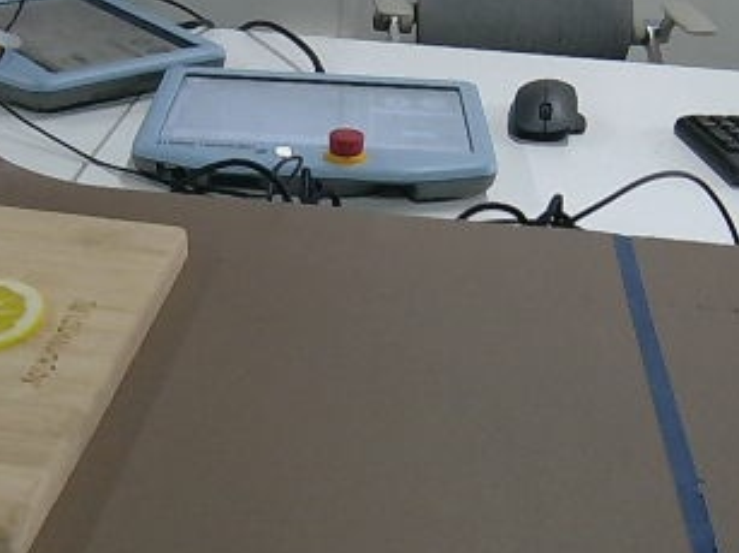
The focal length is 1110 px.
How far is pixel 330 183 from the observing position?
2.889ft

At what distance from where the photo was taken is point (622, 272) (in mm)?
597

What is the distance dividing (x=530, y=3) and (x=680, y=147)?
1085 mm

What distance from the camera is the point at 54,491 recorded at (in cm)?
39.4

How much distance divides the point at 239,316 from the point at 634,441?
189 millimetres

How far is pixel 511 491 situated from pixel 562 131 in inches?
26.39

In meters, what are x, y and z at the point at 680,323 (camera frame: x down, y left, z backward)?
(0.023, -0.152, -0.552)

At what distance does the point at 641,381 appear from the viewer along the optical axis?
505 mm

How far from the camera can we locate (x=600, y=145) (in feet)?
3.454

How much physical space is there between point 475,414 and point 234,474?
10.9cm

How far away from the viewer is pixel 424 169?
0.892m

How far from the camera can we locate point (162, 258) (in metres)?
0.537

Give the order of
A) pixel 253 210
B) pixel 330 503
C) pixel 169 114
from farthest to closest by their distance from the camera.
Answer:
pixel 169 114 → pixel 253 210 → pixel 330 503

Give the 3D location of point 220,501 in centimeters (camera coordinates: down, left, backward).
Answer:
(8.3, 5.5, -40.9)

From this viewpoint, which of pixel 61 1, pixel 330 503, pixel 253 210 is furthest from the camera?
pixel 61 1

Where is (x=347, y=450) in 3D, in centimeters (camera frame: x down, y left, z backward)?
(7.0, 0.9, -44.1)

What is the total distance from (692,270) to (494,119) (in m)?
0.511

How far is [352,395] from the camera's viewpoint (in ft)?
1.561

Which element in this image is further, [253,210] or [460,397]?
[253,210]

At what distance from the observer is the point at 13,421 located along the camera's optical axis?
1.352 feet

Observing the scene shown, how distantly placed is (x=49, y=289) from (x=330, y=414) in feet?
0.475

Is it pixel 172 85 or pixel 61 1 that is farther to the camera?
pixel 61 1
